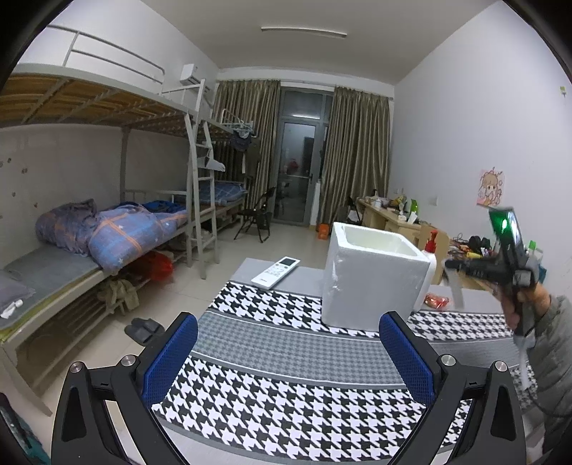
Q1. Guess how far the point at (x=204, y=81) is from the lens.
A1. 1.507 m.

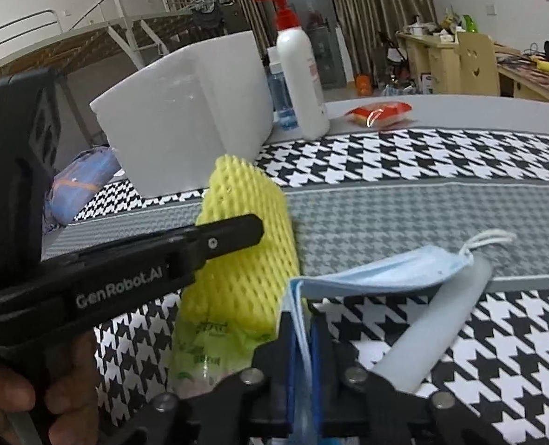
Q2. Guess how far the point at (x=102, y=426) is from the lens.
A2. 0.127 m.

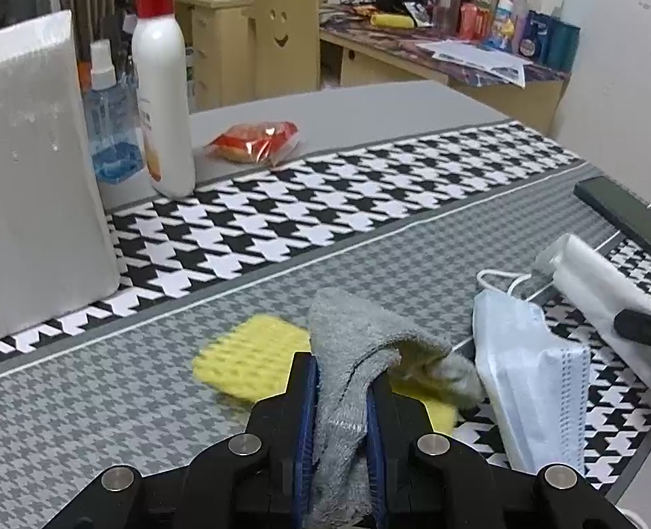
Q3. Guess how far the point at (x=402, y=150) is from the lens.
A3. 0.425 m.

